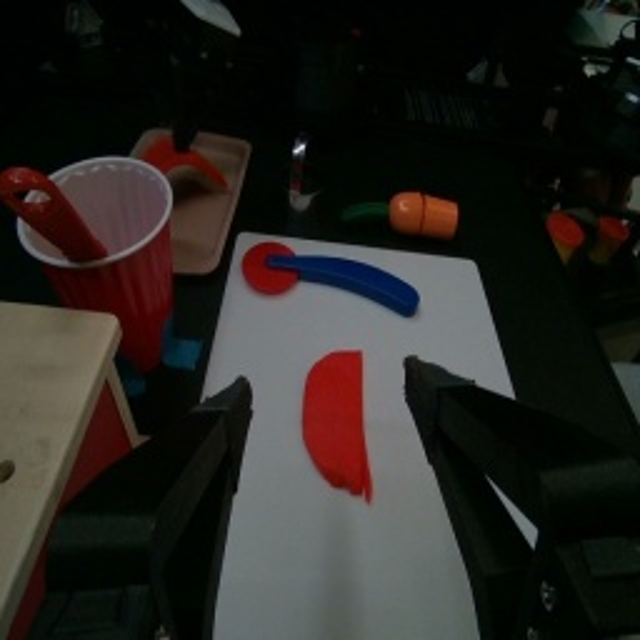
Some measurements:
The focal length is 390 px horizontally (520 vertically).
Pixel (626, 403) is at a depth of 35.9 cm.
Pixel (26, 528) and pixel (93, 191) differ in depth, and the closer of them is pixel (26, 528).
The distance from the camera to pixel (231, 263) exceeds that to pixel (26, 561) by 26.1 cm.
